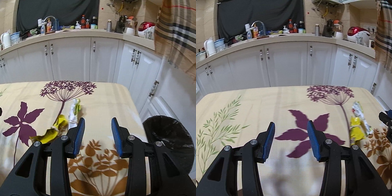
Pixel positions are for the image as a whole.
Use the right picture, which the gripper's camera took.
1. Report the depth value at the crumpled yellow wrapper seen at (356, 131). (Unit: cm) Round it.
14cm
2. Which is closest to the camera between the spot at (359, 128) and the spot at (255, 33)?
the spot at (359, 128)
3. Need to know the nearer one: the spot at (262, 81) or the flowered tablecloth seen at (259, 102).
the flowered tablecloth seen at (259, 102)
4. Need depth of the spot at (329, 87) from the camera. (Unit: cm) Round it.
29cm
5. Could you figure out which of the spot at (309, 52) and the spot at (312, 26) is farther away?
the spot at (312, 26)
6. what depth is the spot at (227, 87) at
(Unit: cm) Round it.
94cm
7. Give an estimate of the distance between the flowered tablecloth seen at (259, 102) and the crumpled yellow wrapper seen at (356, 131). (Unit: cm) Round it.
25cm
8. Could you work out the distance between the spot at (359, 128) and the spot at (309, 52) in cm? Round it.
91cm
